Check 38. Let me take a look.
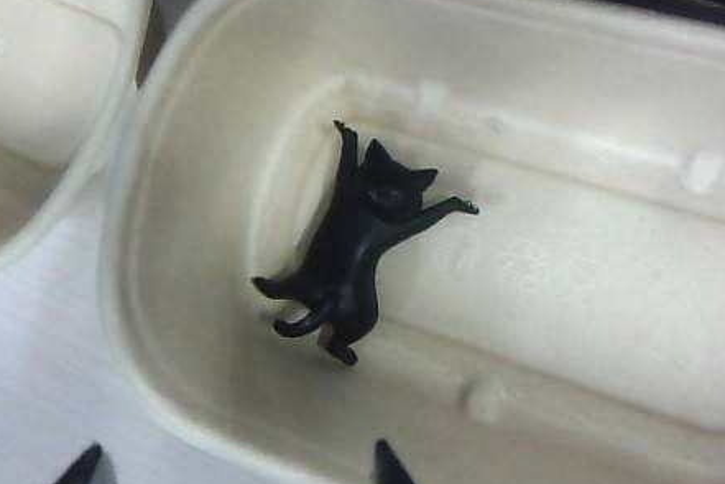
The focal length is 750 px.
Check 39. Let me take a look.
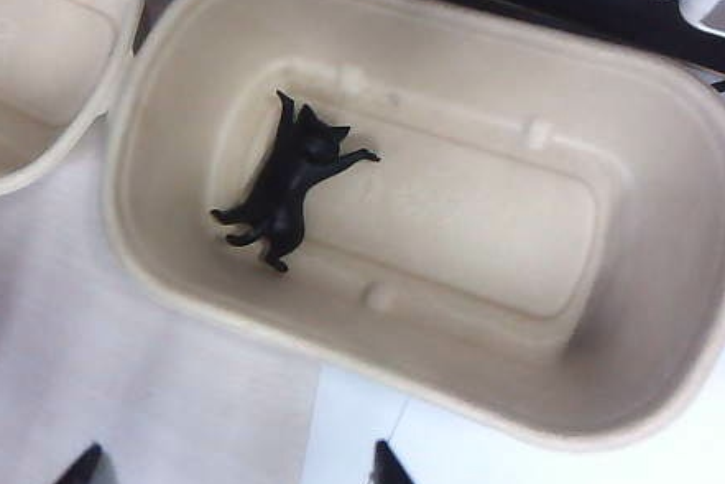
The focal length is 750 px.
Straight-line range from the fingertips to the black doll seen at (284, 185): 167 millimetres.
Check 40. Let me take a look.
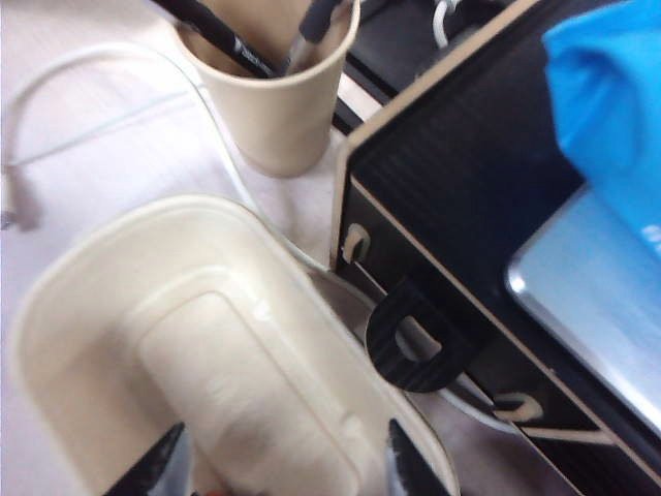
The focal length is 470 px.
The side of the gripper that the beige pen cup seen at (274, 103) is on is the left.
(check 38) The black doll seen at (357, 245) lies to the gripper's right.
